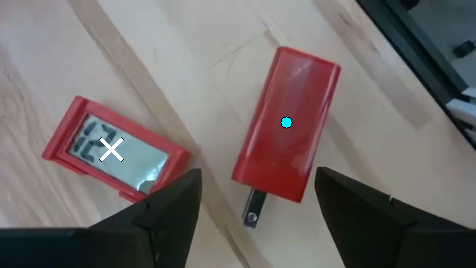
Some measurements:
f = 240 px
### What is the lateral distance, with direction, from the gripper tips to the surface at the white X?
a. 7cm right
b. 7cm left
b

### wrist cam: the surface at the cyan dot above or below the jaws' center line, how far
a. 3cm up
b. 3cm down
a

